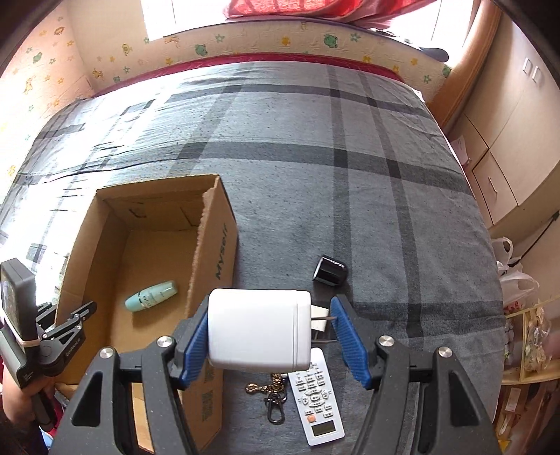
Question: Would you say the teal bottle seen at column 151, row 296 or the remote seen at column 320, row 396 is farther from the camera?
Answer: The teal bottle

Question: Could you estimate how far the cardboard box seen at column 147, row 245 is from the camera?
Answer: 31.2 cm

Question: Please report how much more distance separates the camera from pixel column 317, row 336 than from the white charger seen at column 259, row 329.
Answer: 16.0 cm

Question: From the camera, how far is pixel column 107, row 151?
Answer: 45.1 cm

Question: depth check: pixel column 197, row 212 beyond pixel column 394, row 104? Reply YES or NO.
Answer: NO

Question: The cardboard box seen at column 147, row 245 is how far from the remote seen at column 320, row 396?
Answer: 33.6 cm

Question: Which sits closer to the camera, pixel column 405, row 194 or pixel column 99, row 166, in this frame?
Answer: Pixel column 405, row 194

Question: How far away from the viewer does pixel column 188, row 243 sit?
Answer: 31.1 cm

